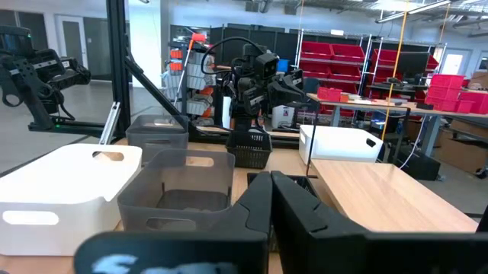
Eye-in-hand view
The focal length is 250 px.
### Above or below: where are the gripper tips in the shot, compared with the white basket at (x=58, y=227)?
In the shot, the gripper tips are above the white basket at (x=58, y=227).

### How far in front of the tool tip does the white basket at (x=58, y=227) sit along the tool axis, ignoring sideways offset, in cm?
It's 14.0 centimetres.

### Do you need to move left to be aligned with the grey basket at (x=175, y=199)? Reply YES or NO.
YES

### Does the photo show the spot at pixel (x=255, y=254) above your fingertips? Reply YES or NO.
NO.

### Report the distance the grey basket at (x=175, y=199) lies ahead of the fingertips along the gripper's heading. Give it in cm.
28.7 centimetres in the pointing direction.

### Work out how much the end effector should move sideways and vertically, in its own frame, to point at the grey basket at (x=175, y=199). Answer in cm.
Move 13.9 centimetres to the left and 20.8 centimetres down.

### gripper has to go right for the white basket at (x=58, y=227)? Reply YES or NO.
NO

